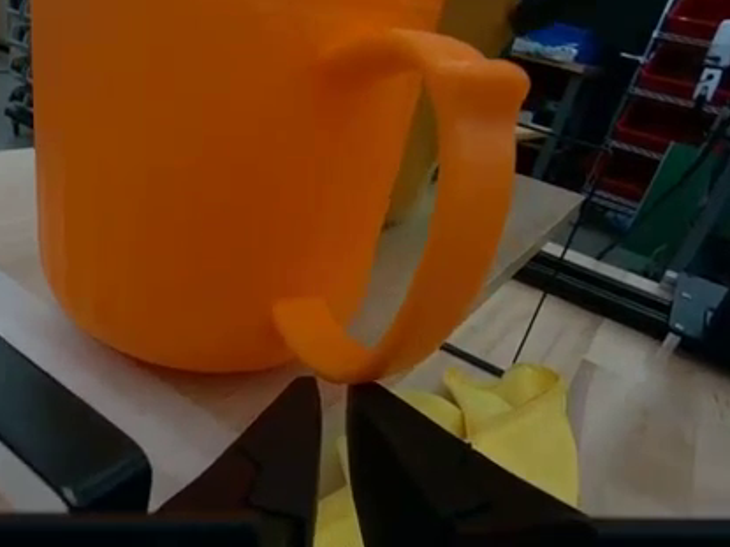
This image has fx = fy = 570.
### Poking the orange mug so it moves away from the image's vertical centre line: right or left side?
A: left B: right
B

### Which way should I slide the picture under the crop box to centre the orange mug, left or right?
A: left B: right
B

